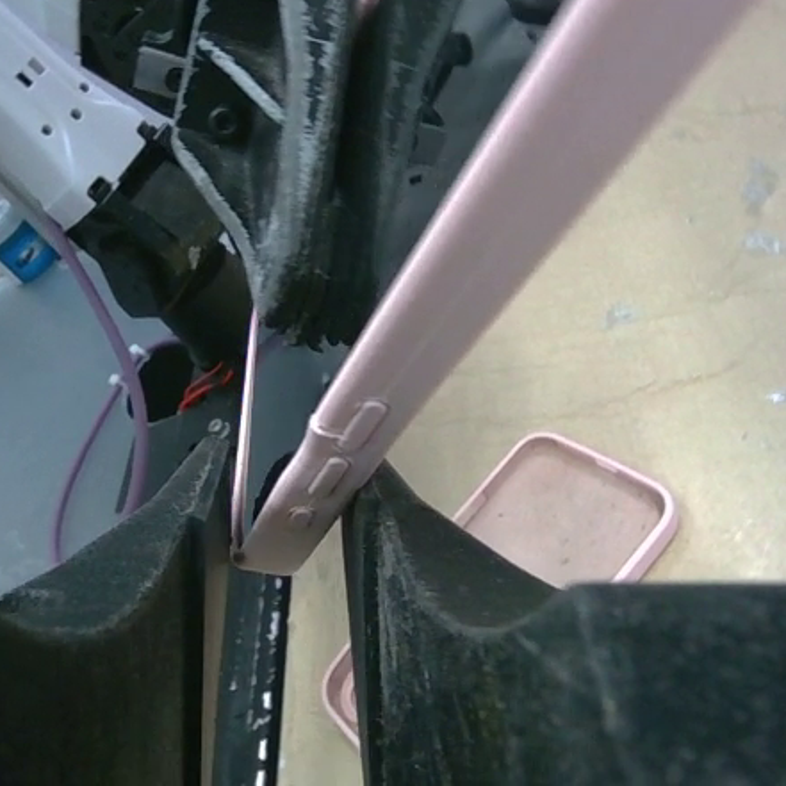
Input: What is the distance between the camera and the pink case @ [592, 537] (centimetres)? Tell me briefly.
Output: Around 30.6cm.
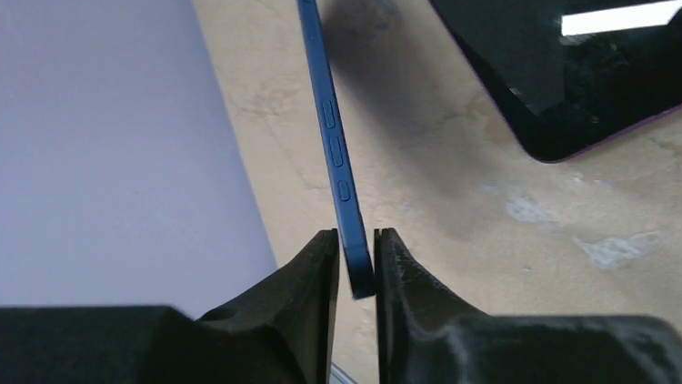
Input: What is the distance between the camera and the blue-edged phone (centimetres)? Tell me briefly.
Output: Around 13.8cm.
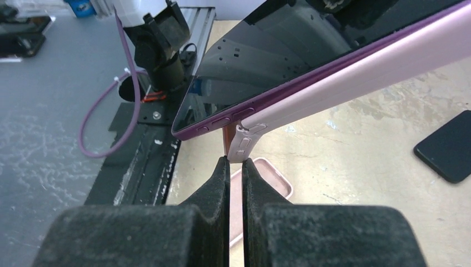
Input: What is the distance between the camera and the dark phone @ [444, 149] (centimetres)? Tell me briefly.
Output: Around 35.4cm.
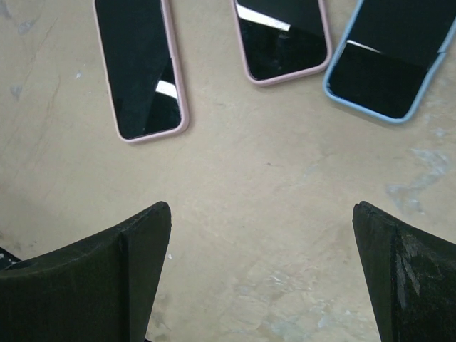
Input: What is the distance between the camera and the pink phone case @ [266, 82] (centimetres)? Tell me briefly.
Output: Around 26.3cm.
